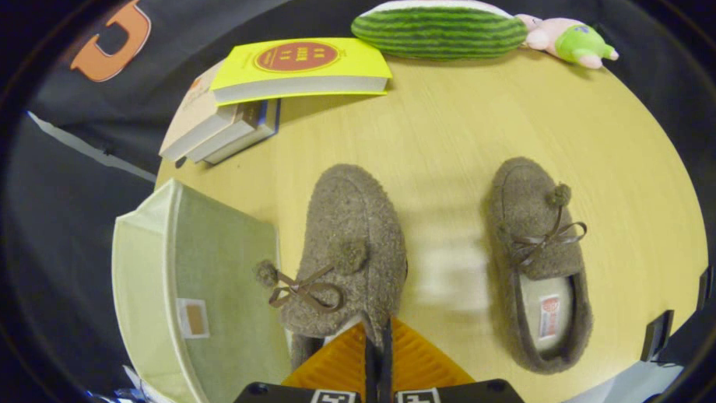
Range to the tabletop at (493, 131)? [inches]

About 11.5 in from the camera.

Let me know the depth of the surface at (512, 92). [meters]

Roughly 0.309 m.

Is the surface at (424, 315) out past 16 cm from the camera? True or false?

True.

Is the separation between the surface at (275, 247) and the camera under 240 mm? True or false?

False.

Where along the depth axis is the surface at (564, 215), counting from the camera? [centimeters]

Around 16.4 cm.

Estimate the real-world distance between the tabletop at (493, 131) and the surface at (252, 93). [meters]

I'd say 0.339 m.

